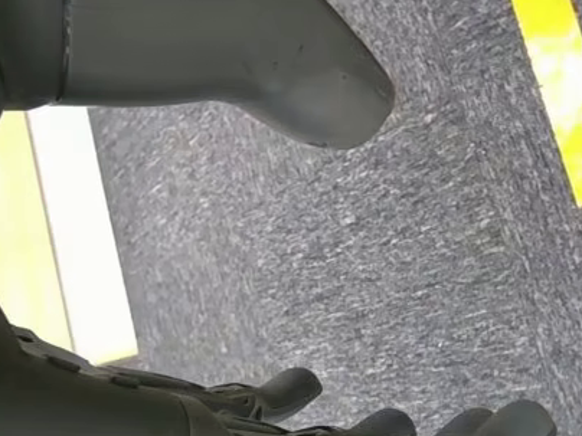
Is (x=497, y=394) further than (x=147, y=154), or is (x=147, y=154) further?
(x=147, y=154)

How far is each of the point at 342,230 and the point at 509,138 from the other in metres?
0.28

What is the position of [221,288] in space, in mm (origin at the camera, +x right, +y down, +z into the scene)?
(-111, 117, 1087)

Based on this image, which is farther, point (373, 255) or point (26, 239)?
point (26, 239)

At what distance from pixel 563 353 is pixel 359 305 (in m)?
0.29

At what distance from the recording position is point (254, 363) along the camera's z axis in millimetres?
1039

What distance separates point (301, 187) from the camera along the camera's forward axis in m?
0.93

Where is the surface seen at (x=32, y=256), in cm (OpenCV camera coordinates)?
(-45.9, 7.2, 123.7)

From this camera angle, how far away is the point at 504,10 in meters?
0.67

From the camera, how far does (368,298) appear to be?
849 mm

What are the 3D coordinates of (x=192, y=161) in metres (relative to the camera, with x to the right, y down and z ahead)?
(-0.159, -0.093, 1.115)

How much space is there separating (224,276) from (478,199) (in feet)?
1.63

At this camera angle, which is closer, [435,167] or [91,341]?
[435,167]

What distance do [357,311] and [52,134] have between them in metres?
0.76

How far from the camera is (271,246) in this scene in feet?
3.23

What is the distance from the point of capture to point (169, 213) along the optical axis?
117.8 centimetres

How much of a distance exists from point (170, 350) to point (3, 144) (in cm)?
48.4

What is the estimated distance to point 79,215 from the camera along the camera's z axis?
130.4cm

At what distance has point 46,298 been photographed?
1.23 m

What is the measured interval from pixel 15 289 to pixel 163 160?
1.138 ft

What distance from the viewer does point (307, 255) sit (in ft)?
3.04
